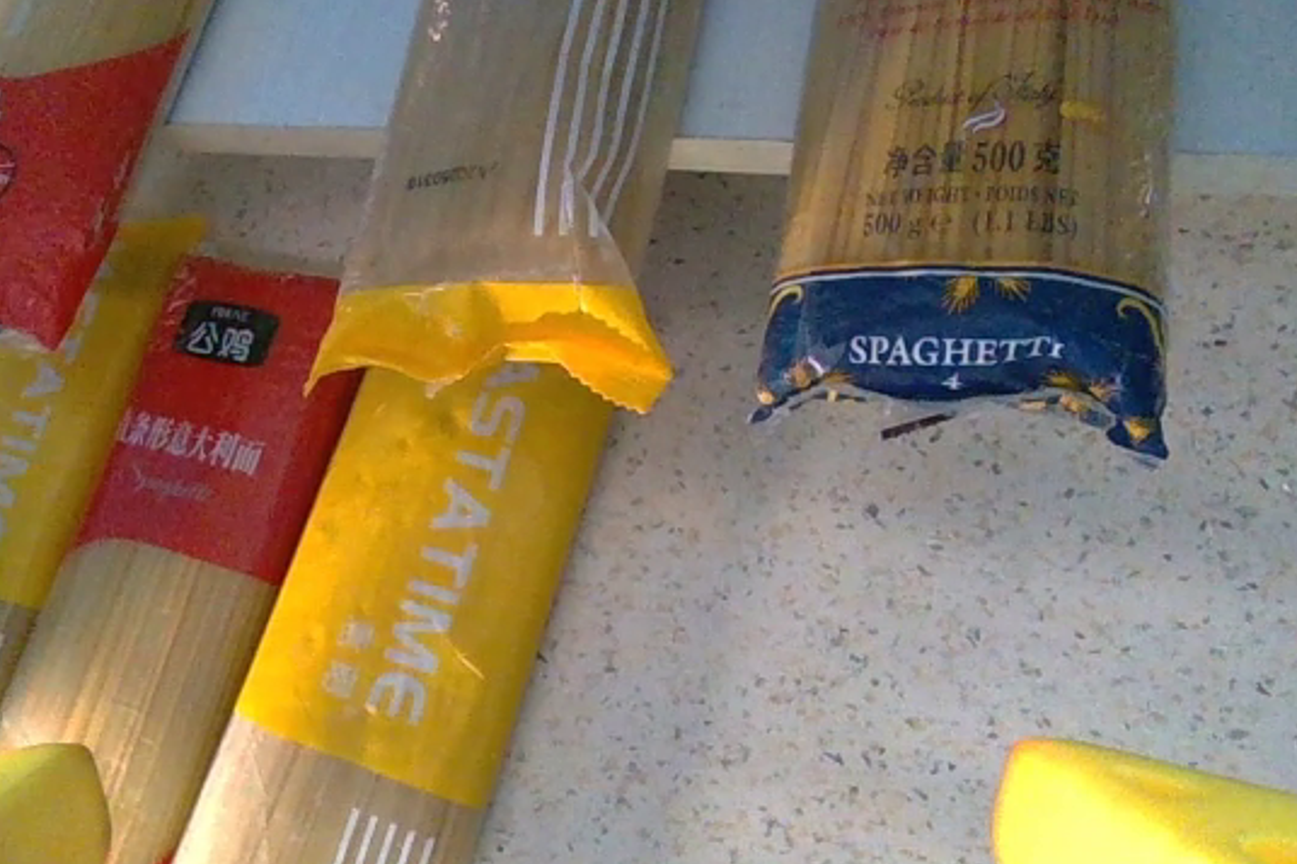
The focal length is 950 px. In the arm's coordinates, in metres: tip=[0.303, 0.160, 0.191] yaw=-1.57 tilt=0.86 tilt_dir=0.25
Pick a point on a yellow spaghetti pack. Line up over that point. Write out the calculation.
Yellow spaghetti pack: at (548, 61)
Going straight down, the gripper lands at: (732, 799)
Offset right in the picture: about -0.021 m
Offset up in the picture: about 0.166 m
Picture right, in the arm's axes = (cos(yaw), sin(yaw)) = (cos(-1.57), sin(-1.57)) = (0.001, -1.000)
Picture up, in the arm's axes = (-sin(yaw), cos(yaw)) = (1.000, 0.001)
Move = offset right * picture right + offset up * picture up = -0.021 * (0.001, -1.000) + 0.166 * (1.000, 0.001) = (0.166, 0.021) m
Goal = tip + move = (0.303, 0.160) + (0.166, 0.021) = (0.469, 0.181) m
Length of the move = sqrt(0.166^2 + 0.021^2) = 0.167 m
Lined up already (within 0.02 m)? 0.167 >= 0.02, so no
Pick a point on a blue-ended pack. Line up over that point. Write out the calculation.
Blue-ended pack: at (978, 238)
Going straight down, the gripper lands at: (732, 799)
Offset right in the picture: about 0.066 m
Offset up in the picture: about 0.104 m
Picture right, in the arm's axes = (cos(yaw), sin(yaw)) = (cos(-1.57), sin(-1.57)) = (0.001, -1.000)
Picture up, in the arm's axes = (-sin(yaw), cos(yaw)) = (1.000, 0.001)
Move = offset right * picture right + offset up * picture up = 0.066 * (0.001, -1.000) + 0.104 * (1.000, 0.001) = (0.104, -0.066) m
Goal = tip + move = (0.303, 0.160) + (0.104, -0.066) = (0.407, 0.094) m
Length of the move = sqrt(0.104^2 + (-0.066)^2) = 0.123 m
Lined up already (within 0.02 m)? 0.123 >= 0.02, so no
